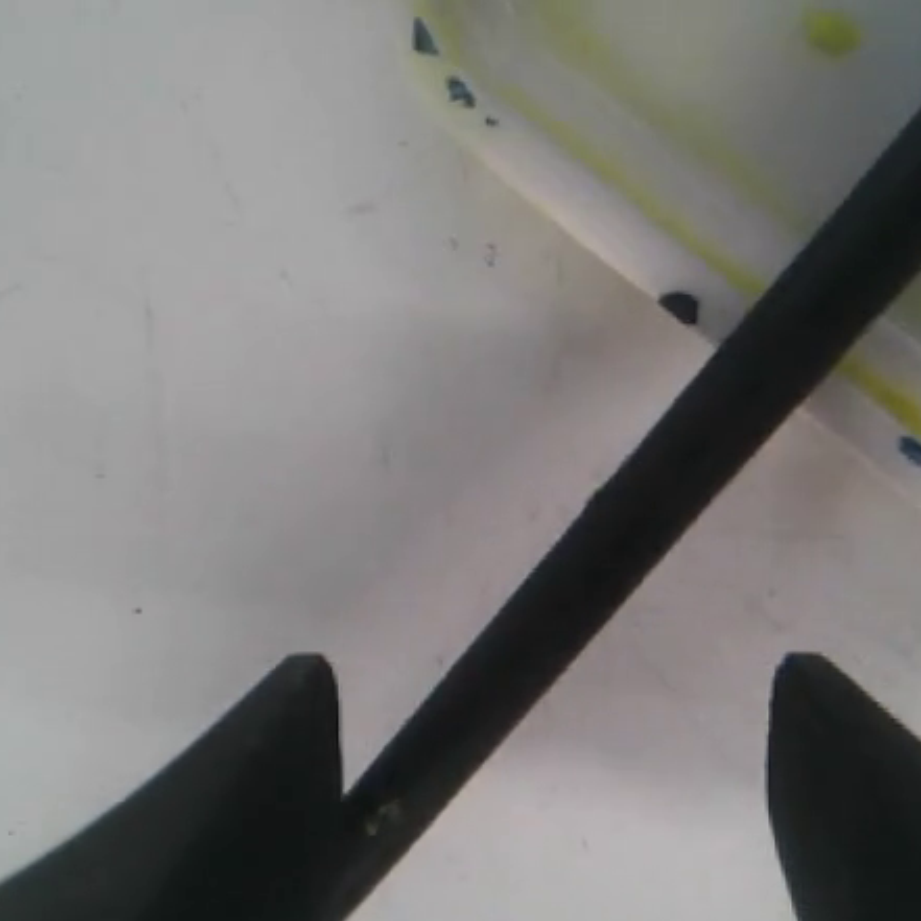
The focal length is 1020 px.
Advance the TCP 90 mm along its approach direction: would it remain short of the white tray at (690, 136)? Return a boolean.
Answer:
false
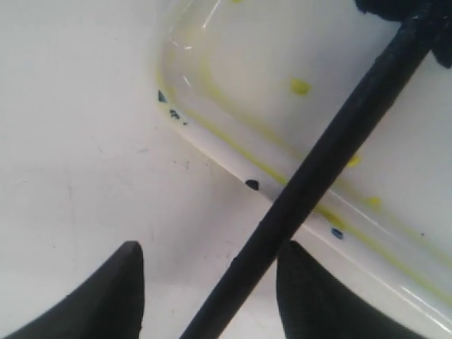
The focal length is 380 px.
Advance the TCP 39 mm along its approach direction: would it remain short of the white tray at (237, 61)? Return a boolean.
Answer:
true
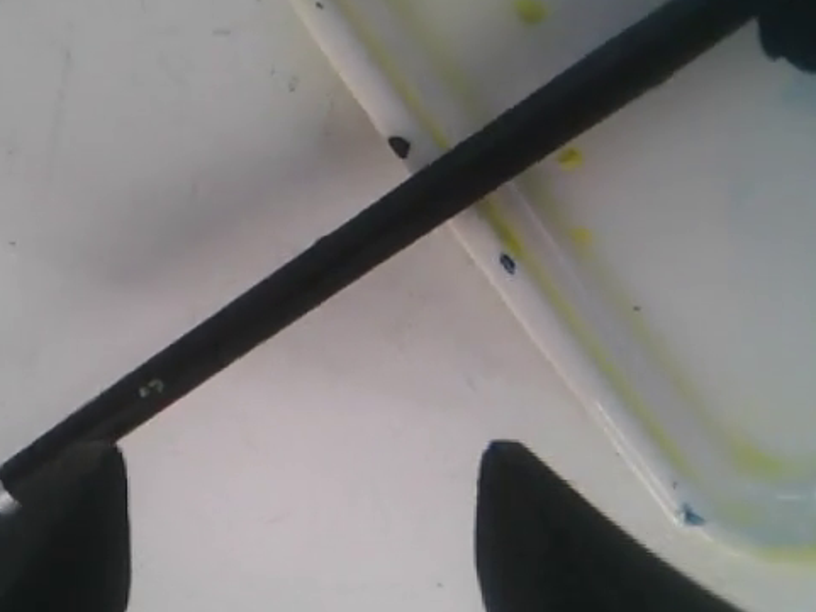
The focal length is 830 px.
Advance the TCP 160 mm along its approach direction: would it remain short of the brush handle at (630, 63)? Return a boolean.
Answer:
false
